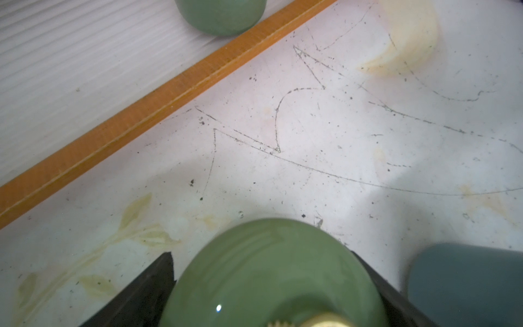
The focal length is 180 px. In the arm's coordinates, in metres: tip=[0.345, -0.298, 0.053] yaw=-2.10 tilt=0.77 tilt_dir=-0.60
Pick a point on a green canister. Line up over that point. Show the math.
Green canister: pixel (268, 271)
Where the gripper would land: (258, 262)
Offset right in the picture ~ 0.000 m
Offset up in the picture ~ 0.007 m, after correcting for the viewing angle (in raw pixels, the point is below the landing spot)
Picture right, in the arm's axes = (cos(yaw), sin(yaw)) = (cos(-2.10), sin(-2.10)) = (-0.505, -0.863)
Picture up, in the arm's axes = (-sin(yaw), cos(yaw)) = (0.863, -0.505)
Move = offset right * picture right + offset up * picture up = 0.000 * (-0.505, -0.863) + 0.007 * (0.863, -0.505) = (0.006, -0.004) m
Goal = tip + move = (0.345, -0.298) + (0.006, -0.004) = (0.351, -0.302) m
Distance to move = sqrt(0.006**2 + (-0.004)**2) = 0.007 m
Lined up already (within 0.02 m)? 0.007 < 0.02, so yes
